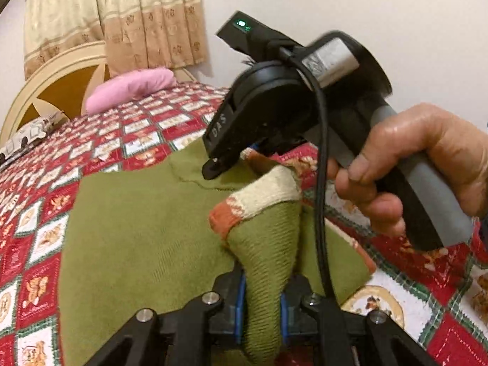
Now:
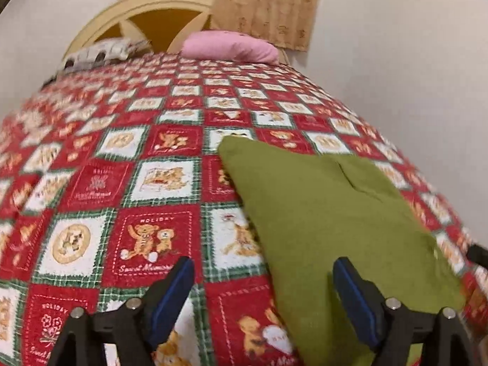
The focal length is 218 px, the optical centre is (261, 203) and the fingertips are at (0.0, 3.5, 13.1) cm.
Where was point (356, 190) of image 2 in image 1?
[183, 181]
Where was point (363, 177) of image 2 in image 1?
[196, 165]
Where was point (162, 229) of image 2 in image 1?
[42, 278]
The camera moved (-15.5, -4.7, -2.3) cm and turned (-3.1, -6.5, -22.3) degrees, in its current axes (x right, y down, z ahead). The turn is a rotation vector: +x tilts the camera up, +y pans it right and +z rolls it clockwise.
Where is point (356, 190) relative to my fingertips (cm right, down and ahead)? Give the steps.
Same point in image 1: (183, 181)
Lens distortion: too large to triangulate
Estimated depth ≈ 23.8 cm
Right of the camera ≈ 11.1 cm
Down from the camera ≈ -1.6 cm
Offset = (right, down, depth) - fingertips = (11.1, -1.6, 23.8) - (0.0, 3.5, 13.1) = (11.1, -5.1, 10.7) cm
Would closing now pinch that exact spot? no
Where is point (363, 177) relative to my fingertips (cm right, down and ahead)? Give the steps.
Same point in image 1: (196, 165)
Lens distortion: too large to triangulate
Estimated depth ≈ 26.5 cm
Right of the camera ≈ 13.4 cm
Down from the camera ≈ -3.5 cm
Offset = (right, down, depth) - fingertips = (13.4, -3.5, 26.5) - (0.0, 3.5, 13.1) = (13.4, -7.0, 13.4) cm
Would closing now pinch that exact spot? no
